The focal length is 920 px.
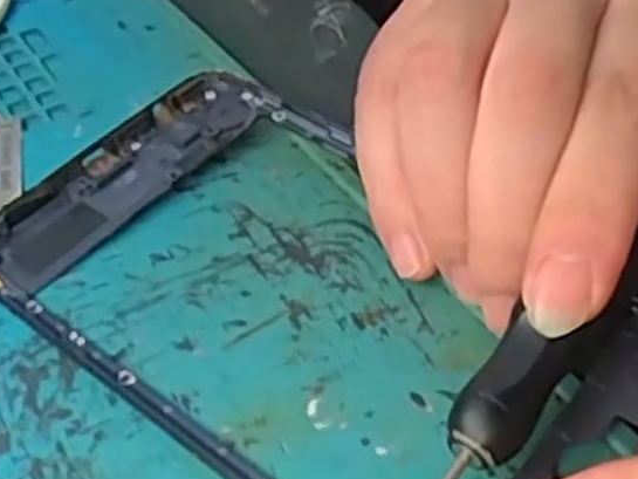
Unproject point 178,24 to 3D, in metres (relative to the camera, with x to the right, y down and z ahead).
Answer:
(-0.043, -0.066, 0.286)

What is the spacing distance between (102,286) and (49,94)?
77 millimetres

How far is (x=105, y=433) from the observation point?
0.597 ft

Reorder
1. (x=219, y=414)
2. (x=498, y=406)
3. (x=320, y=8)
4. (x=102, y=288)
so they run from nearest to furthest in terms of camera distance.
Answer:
1. (x=498, y=406)
2. (x=219, y=414)
3. (x=102, y=288)
4. (x=320, y=8)

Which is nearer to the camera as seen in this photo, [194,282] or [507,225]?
[507,225]

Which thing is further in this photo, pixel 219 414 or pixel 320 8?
pixel 320 8

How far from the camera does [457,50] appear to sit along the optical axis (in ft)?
0.61

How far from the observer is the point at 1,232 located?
0.713ft

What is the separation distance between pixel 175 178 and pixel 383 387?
78 millimetres

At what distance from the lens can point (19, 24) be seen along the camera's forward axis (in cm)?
28.5

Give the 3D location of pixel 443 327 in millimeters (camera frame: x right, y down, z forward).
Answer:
(27, 19, 199)

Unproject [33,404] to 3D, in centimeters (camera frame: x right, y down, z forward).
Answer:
(-5.7, 3.3, 18.7)

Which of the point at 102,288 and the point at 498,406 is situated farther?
the point at 102,288

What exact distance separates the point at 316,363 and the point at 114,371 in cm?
4.1

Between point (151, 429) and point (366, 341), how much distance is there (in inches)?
1.89

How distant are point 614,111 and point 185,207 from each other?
0.344ft

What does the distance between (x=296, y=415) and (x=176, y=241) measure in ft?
0.19

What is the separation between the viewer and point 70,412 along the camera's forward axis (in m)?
0.18

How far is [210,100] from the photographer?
0.813 feet

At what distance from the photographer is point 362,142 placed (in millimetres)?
210

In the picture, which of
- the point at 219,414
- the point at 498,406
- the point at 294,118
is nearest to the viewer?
the point at 498,406

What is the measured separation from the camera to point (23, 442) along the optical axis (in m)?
0.18

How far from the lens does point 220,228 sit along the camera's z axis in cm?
22.2
